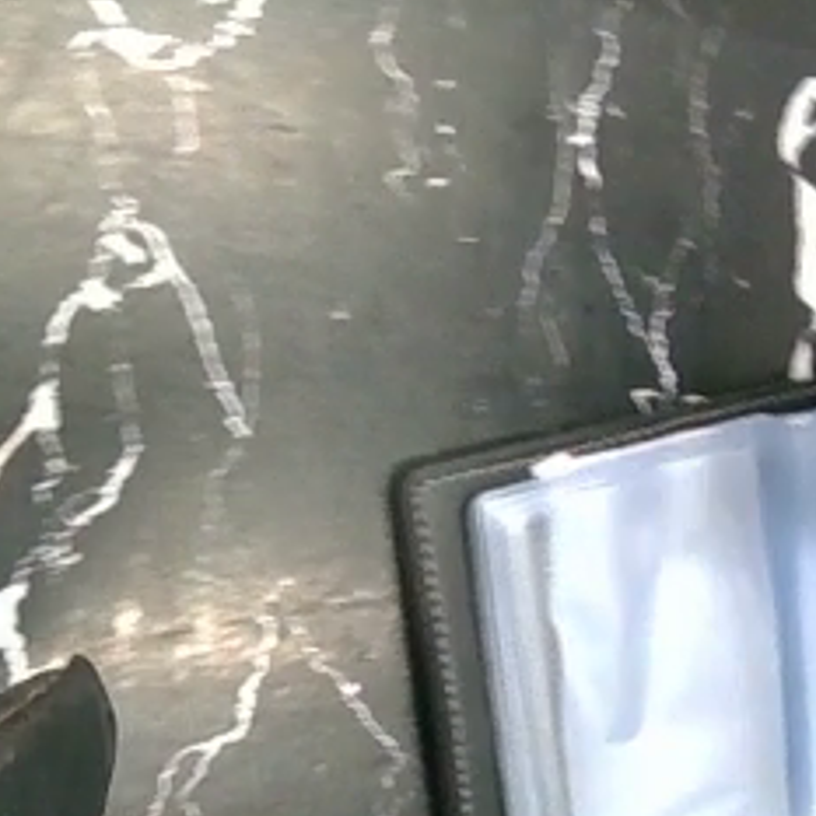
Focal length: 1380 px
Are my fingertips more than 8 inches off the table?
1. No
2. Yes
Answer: 1
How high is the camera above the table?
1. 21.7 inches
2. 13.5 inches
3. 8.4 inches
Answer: 3
